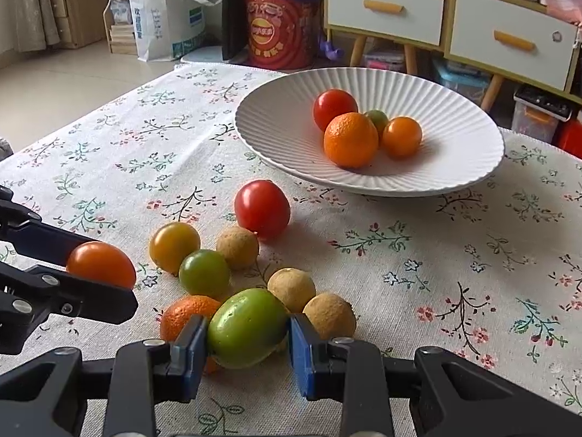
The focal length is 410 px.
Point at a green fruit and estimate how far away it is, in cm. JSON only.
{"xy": [249, 325], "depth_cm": 13.5}
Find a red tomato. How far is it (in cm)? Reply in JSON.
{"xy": [261, 205], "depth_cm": 23.4}
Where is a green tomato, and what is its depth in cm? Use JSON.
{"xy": [203, 274], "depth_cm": 20.9}
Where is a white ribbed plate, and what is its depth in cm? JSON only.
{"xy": [464, 148], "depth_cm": 27.0}
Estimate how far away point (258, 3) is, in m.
1.233
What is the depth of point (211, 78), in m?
0.469
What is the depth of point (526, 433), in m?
0.048
